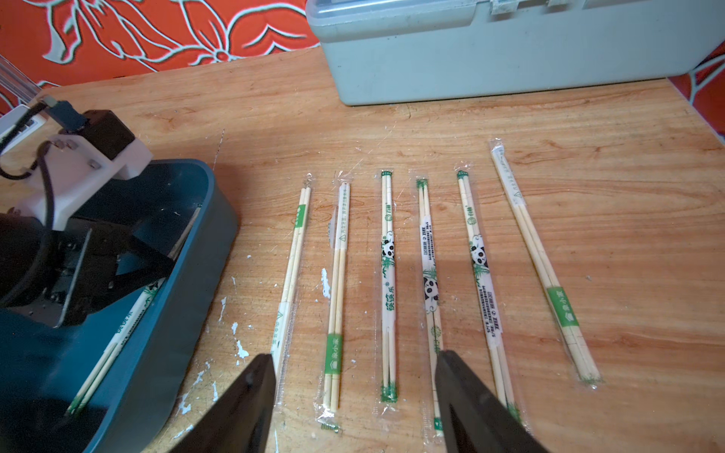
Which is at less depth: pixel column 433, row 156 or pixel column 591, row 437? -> That would be pixel column 591, row 437.
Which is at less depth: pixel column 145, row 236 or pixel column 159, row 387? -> That would be pixel column 159, row 387.
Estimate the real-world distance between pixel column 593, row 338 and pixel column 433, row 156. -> They're about 20.3 cm apart.
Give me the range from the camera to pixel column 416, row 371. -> 19.5 cm, roughly.
